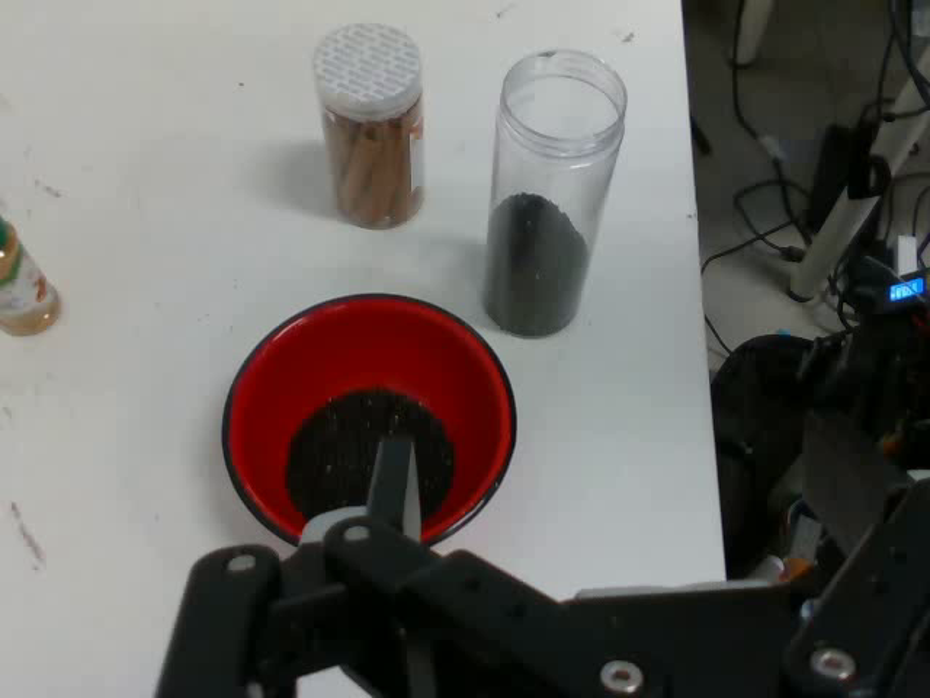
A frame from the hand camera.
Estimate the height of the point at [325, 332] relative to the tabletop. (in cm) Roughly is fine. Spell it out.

Five centimetres.

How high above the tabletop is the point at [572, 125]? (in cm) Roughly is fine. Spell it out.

Seventeen centimetres.

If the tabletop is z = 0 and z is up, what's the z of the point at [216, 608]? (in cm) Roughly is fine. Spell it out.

Thirty-six centimetres.

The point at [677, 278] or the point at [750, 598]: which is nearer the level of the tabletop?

The point at [677, 278].

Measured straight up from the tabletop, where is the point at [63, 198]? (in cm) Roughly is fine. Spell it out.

Zero centimetres.

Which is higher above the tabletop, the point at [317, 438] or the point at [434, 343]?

The point at [434, 343].

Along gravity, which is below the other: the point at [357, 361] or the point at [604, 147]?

The point at [357, 361].

